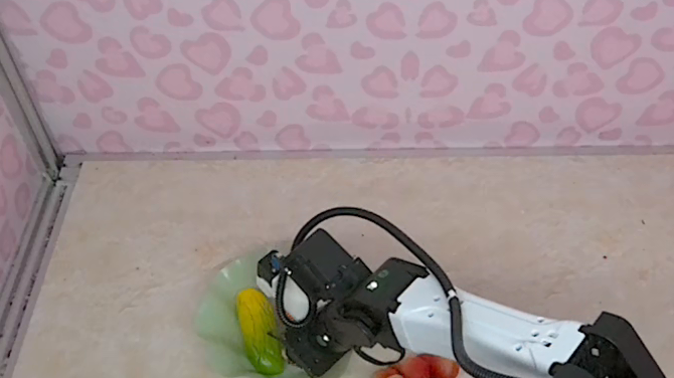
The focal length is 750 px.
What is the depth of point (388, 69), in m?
1.153
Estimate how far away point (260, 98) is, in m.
1.187
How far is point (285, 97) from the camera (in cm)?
118.8
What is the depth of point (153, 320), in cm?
104.8
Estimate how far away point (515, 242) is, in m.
1.123
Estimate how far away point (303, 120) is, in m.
1.222
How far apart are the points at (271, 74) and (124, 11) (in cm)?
22.7
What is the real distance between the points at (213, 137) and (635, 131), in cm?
69.7
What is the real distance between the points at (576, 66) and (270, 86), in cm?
47.1
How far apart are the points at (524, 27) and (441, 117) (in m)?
0.200
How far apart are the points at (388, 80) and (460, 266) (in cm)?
31.0
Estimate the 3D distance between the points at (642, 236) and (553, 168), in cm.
18.1
